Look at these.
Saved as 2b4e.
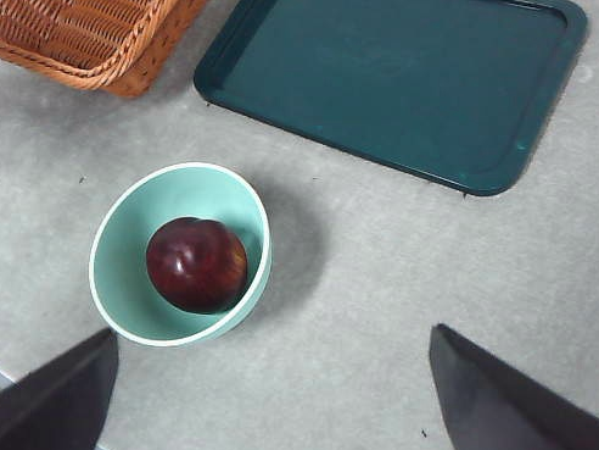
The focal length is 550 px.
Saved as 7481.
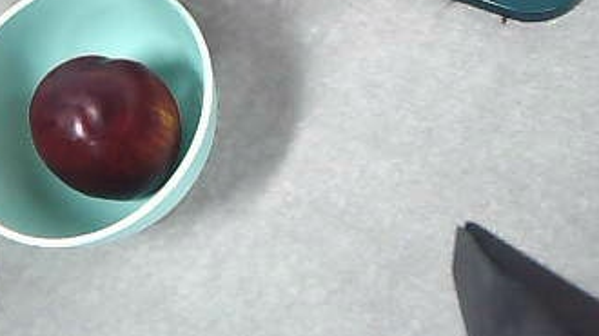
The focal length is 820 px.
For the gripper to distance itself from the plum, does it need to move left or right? right
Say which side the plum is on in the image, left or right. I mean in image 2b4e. left
